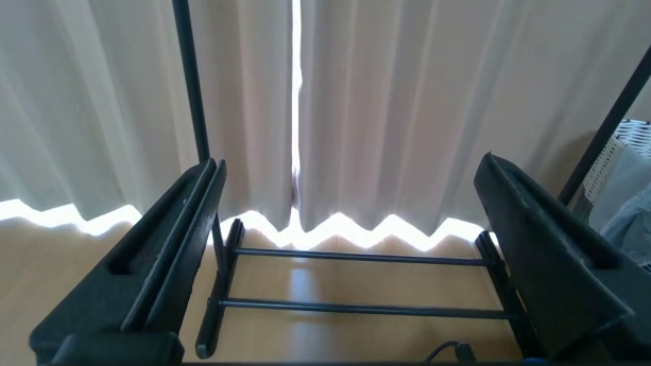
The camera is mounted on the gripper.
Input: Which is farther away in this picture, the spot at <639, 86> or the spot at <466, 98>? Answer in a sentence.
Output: Of the spot at <639, 86> and the spot at <466, 98>, the more distant from the viewpoint is the spot at <466, 98>.
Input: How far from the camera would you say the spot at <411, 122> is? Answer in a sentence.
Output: Along the camera's viewing axis, the spot at <411, 122> is 81.0 centimetres out.
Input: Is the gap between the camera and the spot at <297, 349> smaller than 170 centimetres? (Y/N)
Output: Y
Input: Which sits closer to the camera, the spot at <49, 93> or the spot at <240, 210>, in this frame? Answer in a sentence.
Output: Between the spot at <49, 93> and the spot at <240, 210>, the one closer to the camera is the spot at <49, 93>.
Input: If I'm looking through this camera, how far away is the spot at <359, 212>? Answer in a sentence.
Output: Looking through the camera, the spot at <359, 212> is about 98.4 centimetres away.
